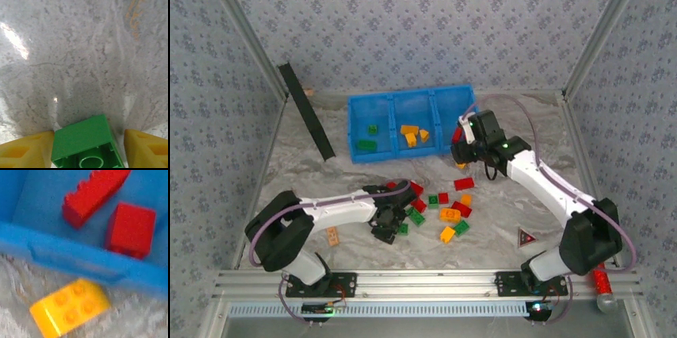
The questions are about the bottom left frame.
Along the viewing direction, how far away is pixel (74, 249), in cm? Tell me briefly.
Somewhere near 22.7 centimeters.
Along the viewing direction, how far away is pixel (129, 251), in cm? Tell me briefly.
Somewhere near 26.1 centimeters.
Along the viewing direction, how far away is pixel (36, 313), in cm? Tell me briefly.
Somewhere near 25.1 centimeters.
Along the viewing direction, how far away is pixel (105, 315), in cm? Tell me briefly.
Somewhere near 27.3 centimeters.
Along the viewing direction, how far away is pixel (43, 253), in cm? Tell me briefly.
Somewhere near 23.0 centimeters.
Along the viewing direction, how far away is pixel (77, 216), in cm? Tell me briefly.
Somewhere near 26.6 centimeters.
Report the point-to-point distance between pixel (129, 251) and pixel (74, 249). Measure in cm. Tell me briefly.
~5.4 centimeters
